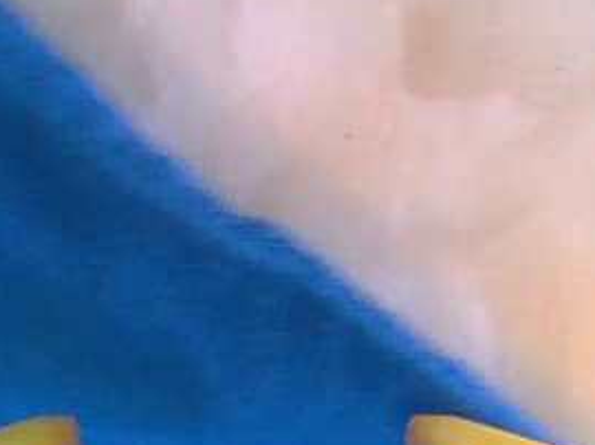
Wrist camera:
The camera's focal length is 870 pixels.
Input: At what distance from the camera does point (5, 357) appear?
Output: roughly 0.11 m
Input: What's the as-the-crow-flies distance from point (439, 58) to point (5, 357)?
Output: roughly 0.07 m
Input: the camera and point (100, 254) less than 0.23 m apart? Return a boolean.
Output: true
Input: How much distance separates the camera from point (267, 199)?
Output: roughly 0.11 m
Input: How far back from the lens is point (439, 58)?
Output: roughly 0.09 m
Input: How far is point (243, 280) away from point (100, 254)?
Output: roughly 0.02 m
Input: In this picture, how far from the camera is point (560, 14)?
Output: roughly 0.09 m
